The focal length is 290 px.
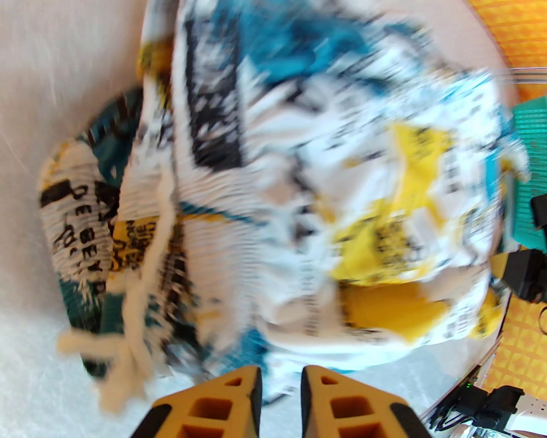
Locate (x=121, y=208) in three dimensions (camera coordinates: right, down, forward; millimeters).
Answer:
(-58, -7, 98)

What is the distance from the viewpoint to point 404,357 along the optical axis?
0.243m

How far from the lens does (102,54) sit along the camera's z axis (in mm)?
90

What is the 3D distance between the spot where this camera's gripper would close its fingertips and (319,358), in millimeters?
47

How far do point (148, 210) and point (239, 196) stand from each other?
3.7 cm

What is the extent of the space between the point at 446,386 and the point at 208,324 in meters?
0.451

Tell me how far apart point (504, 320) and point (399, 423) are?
761 millimetres

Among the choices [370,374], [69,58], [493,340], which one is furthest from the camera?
[493,340]

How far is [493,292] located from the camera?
254 millimetres

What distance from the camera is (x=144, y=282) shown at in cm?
10.1

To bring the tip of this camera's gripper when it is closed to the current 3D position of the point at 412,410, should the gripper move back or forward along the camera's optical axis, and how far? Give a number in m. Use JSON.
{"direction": "back", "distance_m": 0.038}

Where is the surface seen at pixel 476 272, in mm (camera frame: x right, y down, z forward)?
(162, 36, 181)

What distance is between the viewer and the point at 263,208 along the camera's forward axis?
123 millimetres

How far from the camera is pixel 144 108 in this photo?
3.88 inches

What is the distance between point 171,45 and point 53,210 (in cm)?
8.6

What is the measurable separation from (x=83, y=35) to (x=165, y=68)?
51 mm

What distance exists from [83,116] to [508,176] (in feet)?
1.850

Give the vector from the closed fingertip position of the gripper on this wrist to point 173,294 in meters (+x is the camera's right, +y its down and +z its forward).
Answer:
(-0.036, -0.019, 0.018)

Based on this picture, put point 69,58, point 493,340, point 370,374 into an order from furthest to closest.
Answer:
point 493,340 → point 370,374 → point 69,58

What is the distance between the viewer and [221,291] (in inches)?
4.56

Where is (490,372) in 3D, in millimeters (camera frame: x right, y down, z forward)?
(613, 407, 528)

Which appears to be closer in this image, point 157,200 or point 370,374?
point 157,200

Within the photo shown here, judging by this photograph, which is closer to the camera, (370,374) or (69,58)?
(69,58)

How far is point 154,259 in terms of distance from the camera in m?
0.104

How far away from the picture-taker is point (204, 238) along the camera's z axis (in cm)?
11.3

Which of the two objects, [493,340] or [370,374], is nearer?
[370,374]

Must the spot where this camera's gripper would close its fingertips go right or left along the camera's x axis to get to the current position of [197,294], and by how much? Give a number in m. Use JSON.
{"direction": "left", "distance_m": 0.026}
